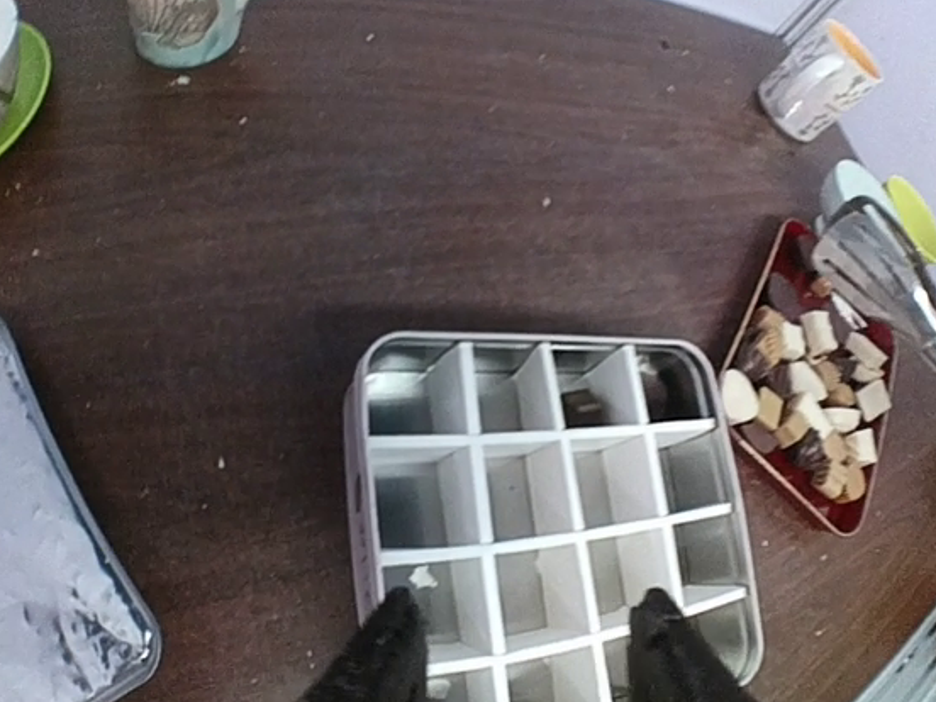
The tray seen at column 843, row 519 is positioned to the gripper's right.
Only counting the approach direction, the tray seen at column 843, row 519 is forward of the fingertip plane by twenty-one centimetres.
